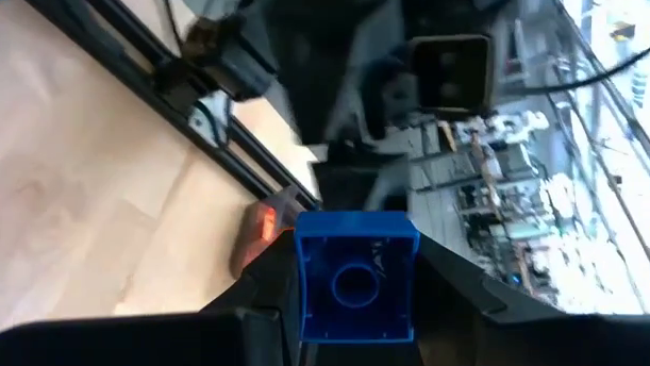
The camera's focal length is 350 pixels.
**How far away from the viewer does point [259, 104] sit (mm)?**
600 millimeters, roughly.

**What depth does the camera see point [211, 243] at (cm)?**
It's about 44 centimeters away.

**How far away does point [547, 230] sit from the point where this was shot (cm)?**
I'd estimate 424 centimeters.

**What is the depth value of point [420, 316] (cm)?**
Maybe 9 centimeters.

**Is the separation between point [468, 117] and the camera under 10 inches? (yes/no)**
Yes

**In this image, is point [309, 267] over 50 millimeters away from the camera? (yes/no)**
Yes

